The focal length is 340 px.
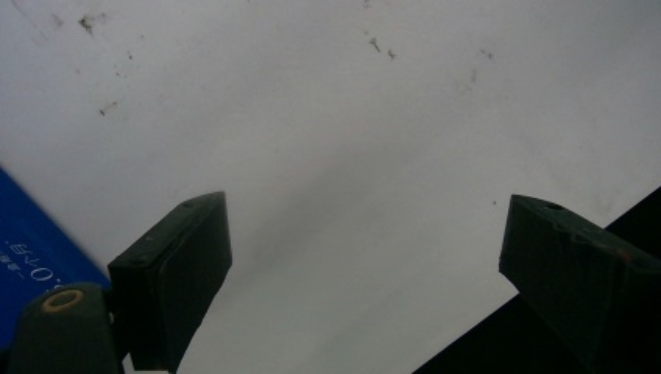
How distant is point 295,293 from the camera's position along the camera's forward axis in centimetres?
18.8

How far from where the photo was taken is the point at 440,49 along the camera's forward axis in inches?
6.89

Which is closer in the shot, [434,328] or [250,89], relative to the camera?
[250,89]

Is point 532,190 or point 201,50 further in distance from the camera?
point 532,190

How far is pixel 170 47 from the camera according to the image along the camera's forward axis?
16.7 cm

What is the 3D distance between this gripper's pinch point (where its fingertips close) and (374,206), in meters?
0.07

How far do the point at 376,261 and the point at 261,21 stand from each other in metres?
0.14

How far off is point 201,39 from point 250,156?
63mm

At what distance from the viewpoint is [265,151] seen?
17.7cm

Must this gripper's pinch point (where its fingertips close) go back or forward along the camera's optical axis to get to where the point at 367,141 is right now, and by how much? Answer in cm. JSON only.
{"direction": "forward", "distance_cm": 6.7}

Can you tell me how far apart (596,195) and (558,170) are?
2.8 cm

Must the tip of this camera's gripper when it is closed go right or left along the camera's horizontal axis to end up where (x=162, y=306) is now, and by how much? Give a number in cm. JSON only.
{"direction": "left", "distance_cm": 4.3}

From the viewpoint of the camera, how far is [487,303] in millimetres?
197

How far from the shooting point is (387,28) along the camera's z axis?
172 mm

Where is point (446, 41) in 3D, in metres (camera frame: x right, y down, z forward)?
(0.061, -0.076, 0.175)

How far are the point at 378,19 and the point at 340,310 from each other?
0.16 meters

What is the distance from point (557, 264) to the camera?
0.07 meters

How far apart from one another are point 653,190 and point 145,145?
0.28 m

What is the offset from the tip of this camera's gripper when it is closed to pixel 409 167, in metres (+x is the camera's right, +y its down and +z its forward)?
(0.033, -0.017, 0.070)

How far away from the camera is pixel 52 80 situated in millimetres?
166

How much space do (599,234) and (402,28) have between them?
139 millimetres

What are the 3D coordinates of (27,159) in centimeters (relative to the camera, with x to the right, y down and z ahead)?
(-15.3, -1.4, 17.0)

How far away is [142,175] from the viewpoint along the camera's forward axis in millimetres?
175

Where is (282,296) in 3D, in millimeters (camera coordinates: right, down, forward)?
(-26, 61, 188)

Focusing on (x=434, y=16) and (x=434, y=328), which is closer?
(x=434, y=16)
